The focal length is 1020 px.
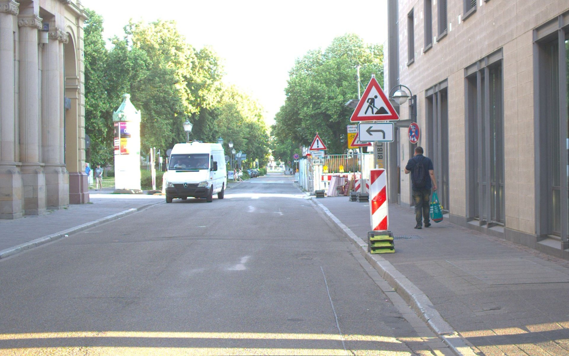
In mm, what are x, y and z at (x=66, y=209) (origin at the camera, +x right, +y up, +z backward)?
(-6917, -1121, -32557)

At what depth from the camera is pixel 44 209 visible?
99.1 ft

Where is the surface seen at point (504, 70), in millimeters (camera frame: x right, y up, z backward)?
(4268, 1989, -19499)

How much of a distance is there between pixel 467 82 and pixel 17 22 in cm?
1253

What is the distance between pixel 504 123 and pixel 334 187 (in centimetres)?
3086

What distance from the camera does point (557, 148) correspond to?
621 inches

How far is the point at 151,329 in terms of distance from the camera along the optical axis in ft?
30.9

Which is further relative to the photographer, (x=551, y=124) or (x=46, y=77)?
(x=46, y=77)

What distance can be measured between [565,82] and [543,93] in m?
0.37

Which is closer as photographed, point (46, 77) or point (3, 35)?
point (3, 35)

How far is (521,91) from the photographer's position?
1735 cm

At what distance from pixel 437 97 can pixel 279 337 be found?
19285mm

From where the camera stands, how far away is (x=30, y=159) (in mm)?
30341

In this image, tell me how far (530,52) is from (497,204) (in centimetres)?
388

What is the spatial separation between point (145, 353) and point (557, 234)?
9.18m

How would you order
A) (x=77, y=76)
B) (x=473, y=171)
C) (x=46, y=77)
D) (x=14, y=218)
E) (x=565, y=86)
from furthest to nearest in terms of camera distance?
(x=77, y=76), (x=46, y=77), (x=14, y=218), (x=473, y=171), (x=565, y=86)

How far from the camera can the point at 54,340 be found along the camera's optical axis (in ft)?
29.2

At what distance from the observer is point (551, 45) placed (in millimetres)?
15701

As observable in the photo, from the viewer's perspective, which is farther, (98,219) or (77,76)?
(77,76)

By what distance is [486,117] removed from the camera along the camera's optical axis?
71.1 ft

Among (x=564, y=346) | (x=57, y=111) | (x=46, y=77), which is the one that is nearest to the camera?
(x=564, y=346)

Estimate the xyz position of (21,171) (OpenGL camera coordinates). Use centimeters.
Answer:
(-706, 6, -2745)

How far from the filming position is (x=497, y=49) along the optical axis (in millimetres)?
19301
